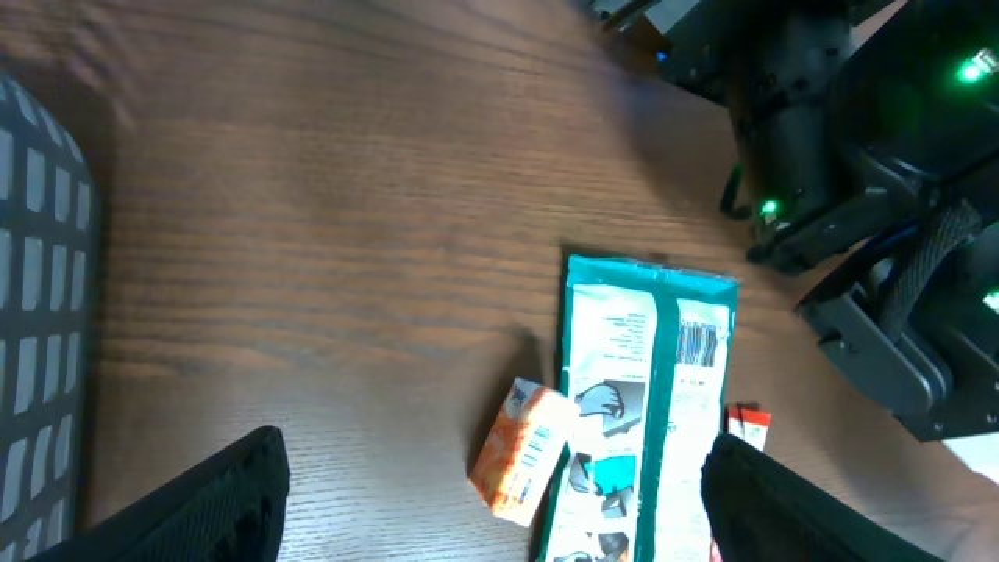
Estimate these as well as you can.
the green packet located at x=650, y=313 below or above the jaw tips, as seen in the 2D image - above
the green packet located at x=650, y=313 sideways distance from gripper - 4 in right
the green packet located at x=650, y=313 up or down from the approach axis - down
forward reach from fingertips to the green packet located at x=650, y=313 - 9 in
